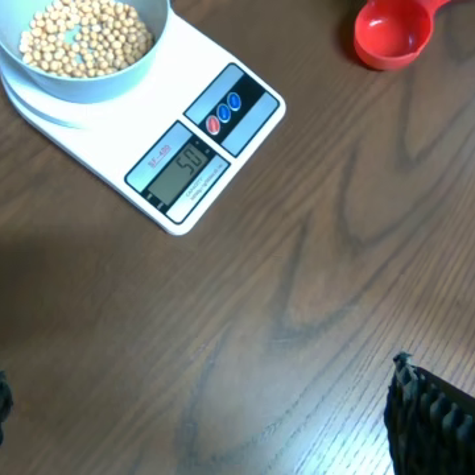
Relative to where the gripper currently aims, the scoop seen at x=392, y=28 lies 18 centimeters to the right and 7 centimeters up.
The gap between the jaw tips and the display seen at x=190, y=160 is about 26 centimeters.
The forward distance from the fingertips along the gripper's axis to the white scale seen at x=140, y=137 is 26 centimeters.
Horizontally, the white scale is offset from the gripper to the left.
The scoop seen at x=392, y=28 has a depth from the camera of 40 centimeters.
